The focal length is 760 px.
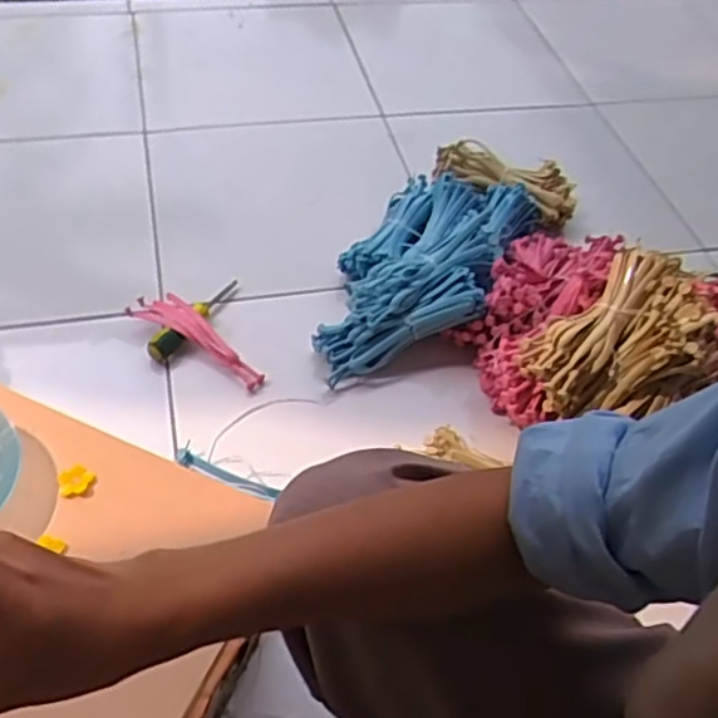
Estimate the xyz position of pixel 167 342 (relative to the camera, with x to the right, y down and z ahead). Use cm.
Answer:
(-22.4, -2.0, 88.8)

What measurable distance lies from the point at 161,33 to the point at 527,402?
3.149 feet

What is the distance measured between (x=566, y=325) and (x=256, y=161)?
670 mm

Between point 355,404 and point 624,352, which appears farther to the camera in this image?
point 355,404

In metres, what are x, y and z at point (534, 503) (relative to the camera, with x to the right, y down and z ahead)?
(0.081, 0.067, 0.355)

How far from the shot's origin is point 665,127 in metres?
1.34

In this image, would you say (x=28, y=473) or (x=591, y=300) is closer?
(x=28, y=473)

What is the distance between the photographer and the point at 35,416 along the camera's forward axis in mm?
558

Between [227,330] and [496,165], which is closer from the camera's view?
[227,330]

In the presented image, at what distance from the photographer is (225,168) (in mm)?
1264

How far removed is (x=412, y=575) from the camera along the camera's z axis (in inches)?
13.84

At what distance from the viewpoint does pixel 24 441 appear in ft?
1.77

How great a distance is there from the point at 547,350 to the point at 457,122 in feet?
1.98

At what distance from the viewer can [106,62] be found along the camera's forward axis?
1469 millimetres

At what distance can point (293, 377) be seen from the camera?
892 mm

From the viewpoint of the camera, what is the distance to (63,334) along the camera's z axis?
0.89 meters

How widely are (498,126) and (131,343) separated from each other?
731 mm

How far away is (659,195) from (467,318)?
0.72 metres

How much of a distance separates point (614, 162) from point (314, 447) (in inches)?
33.31

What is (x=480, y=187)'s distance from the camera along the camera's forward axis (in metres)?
1.07

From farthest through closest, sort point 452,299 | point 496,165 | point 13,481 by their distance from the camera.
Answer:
point 496,165
point 452,299
point 13,481

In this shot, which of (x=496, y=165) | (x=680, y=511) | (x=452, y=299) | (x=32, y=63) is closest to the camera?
(x=680, y=511)

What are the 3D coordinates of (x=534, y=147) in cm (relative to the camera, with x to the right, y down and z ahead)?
(30.5, -36.9, 133.0)
